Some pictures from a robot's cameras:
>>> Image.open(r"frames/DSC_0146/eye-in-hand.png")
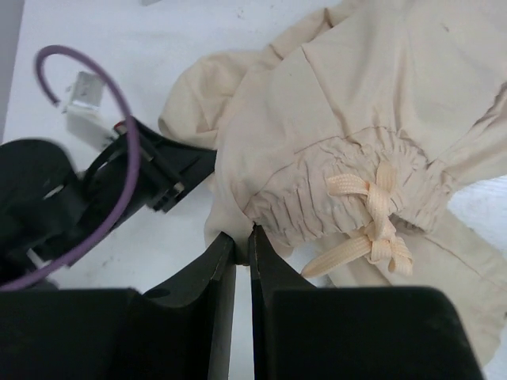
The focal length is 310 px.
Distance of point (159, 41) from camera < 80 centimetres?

yes

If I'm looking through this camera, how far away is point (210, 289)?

8 centimetres

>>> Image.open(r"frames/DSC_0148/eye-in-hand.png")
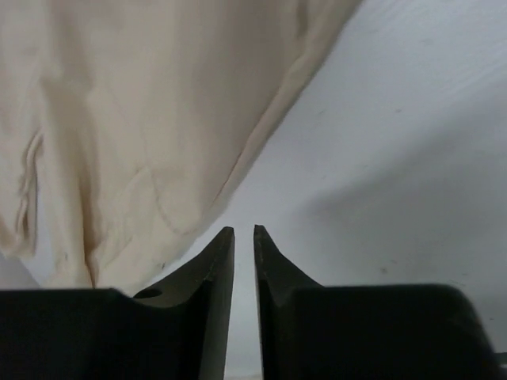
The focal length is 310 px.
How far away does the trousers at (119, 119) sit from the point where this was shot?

27 centimetres

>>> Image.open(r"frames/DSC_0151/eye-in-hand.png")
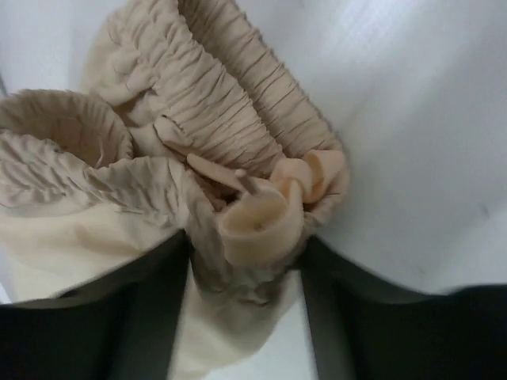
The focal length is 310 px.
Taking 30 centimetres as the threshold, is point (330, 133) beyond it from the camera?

no

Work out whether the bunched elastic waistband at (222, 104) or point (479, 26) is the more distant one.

the bunched elastic waistband at (222, 104)

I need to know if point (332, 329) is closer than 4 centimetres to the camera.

no

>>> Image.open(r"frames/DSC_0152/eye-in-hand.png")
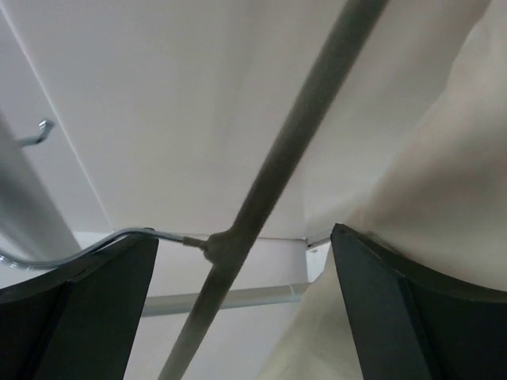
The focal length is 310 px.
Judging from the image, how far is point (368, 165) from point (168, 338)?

67 centimetres

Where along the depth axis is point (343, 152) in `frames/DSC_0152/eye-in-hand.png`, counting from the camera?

41 centimetres

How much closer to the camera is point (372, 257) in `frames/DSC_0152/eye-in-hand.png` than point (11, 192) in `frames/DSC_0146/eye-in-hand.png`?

10 centimetres

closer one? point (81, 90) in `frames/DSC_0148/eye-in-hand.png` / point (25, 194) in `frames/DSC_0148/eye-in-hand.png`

point (81, 90) in `frames/DSC_0148/eye-in-hand.png`

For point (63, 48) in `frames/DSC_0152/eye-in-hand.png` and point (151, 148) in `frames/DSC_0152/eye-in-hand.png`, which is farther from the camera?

point (151, 148) in `frames/DSC_0152/eye-in-hand.png`

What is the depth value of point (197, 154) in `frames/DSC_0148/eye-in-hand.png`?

24 centimetres

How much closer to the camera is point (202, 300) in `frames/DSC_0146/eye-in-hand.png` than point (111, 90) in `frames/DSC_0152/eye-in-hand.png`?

22 centimetres

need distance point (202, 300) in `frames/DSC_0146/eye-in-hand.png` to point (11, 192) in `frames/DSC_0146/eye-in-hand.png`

19 centimetres

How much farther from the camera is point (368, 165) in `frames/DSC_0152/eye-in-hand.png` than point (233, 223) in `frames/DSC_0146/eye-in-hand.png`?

30 centimetres

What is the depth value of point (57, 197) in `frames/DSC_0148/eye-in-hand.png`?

35 centimetres

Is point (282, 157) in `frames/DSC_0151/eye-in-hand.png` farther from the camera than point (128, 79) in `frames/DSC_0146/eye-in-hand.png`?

no

